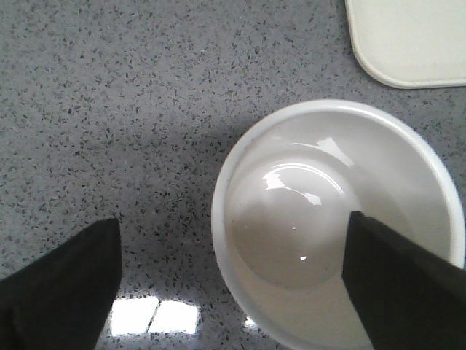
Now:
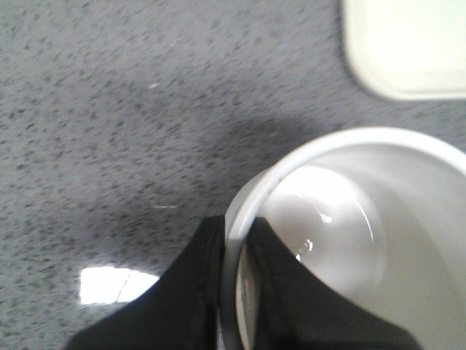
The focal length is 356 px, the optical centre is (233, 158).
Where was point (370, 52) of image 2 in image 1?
[376, 49]
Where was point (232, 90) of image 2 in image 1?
[255, 85]
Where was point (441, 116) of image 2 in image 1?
[446, 101]
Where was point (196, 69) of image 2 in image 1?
[223, 70]
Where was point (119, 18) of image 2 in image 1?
[157, 32]
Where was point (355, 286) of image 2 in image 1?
hidden
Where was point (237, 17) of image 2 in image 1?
[257, 26]
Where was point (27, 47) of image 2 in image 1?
[80, 58]
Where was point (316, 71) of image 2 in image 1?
[328, 67]
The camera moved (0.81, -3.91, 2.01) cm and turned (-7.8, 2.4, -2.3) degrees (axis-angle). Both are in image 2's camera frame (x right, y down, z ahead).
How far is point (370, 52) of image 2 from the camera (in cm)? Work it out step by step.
In image 1: (376, 49)
Lens distortion: small
Without the rotation = (376, 49) rotated by (7.8, -2.4, 2.3) degrees = (371, 2)
Parallax in y = 2 - 52 = -50 px
Pixels from centre = 2 - 158 = -156 px
Depth = (focal length * move down - pixels from centre * move ahead) / parallax = (356 * (-3.91) - (-156) * 2.01) / (-50) = (-1391.96 - (-313.56)) / (-50) = -1078.4 / (-50) = 21.6 cm
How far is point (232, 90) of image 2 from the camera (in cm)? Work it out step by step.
In image 1: (255, 85)
Lens distortion: small
Without the rotation = (255, 85) rotated by (7.8, -2.4, 2.3) degrees = (245, 34)
Parallax in y = 34 - 90 = -56 px
Pixels from centre = 34 - 158 = -124 px
Depth = (focal length * move down - pixels from centre * move ahead) / parallax = (356 * (-3.91) - (-124) * 2.01) / (-56) = (-1391.96 - (-249.24)) / (-56) = -1142.72 / (-56) = 20.4 cm
